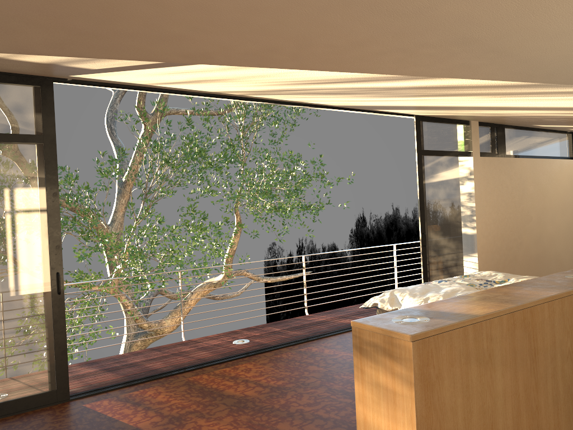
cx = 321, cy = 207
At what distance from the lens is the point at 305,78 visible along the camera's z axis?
314 cm

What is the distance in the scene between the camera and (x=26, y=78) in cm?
369

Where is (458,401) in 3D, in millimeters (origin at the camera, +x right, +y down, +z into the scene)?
(487, 688, 1754)

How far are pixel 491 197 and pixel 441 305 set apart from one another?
537 cm

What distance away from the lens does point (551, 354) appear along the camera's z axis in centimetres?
213

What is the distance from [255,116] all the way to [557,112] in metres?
6.03

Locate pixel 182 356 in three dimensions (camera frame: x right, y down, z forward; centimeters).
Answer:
(-134, 145, 480)

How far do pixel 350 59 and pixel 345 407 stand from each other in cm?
232

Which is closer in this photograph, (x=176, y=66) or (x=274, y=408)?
(x=176, y=66)

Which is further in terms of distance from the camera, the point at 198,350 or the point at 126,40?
the point at 198,350

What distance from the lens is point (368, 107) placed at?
5.36 meters

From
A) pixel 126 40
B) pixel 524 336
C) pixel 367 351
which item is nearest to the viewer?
pixel 367 351

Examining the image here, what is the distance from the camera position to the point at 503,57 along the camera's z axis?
8.20 ft

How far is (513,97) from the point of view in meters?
3.66

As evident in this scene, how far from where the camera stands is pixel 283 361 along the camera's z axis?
4.51 m

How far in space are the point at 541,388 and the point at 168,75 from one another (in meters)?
2.85

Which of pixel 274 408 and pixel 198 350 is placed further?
pixel 198 350

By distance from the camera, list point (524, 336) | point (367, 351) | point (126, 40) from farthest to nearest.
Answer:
point (126, 40) → point (524, 336) → point (367, 351)

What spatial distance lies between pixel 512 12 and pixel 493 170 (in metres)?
5.38

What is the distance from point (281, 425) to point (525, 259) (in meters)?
5.52

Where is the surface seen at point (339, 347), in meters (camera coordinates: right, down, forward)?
(0.18, 1.38, 4.89)

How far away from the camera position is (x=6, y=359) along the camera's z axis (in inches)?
141

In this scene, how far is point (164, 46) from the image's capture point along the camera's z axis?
98.9 inches
